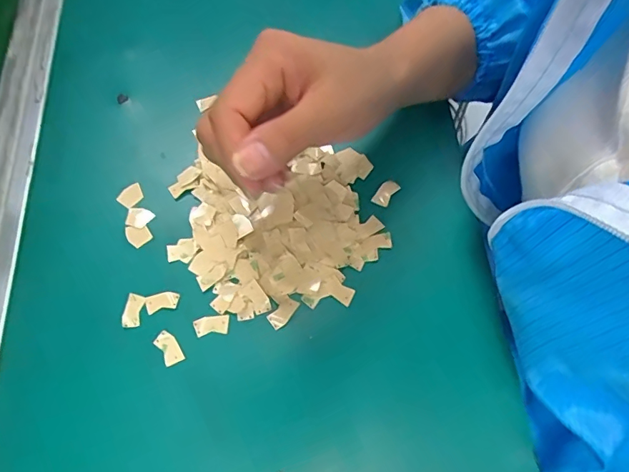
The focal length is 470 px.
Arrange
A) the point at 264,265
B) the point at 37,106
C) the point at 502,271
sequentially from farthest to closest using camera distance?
the point at 37,106
the point at 264,265
the point at 502,271

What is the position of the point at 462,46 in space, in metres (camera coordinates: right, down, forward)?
(0.094, -0.120, 0.299)

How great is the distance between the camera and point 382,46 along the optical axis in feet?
0.884

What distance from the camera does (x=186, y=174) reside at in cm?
32.3

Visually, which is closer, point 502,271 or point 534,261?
point 534,261

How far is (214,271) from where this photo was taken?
0.296 meters

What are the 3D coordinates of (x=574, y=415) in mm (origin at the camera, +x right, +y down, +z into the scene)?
(141, 97, 255)

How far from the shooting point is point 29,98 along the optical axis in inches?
13.53

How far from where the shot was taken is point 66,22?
0.362 metres

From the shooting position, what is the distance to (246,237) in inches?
11.75

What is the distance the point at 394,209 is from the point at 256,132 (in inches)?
5.25

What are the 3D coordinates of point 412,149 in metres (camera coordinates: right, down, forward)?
(0.069, -0.060, 0.329)

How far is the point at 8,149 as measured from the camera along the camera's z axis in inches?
13.26

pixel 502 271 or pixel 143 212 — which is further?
pixel 143 212

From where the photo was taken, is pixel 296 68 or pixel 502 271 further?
pixel 502 271

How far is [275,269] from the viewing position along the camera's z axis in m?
0.293

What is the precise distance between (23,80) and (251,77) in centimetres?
22.2

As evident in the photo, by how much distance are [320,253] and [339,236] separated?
18mm

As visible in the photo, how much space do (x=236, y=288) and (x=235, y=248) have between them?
0.026m

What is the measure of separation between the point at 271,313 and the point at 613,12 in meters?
0.218

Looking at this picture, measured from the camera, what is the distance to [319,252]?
0.969 feet

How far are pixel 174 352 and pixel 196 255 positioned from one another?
62 millimetres

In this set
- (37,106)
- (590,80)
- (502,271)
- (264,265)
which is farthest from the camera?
(37,106)
